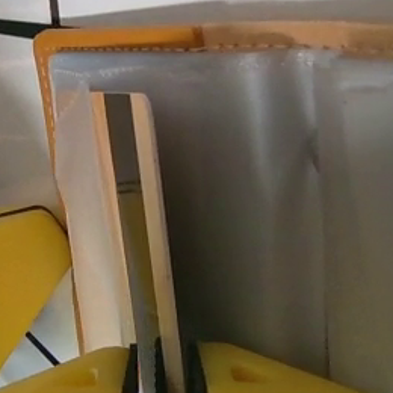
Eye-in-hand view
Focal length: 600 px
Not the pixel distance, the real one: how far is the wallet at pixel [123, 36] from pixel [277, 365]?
About 6 cm.
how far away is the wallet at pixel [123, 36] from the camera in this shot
About 10 cm.
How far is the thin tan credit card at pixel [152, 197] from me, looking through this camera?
About 8 cm.
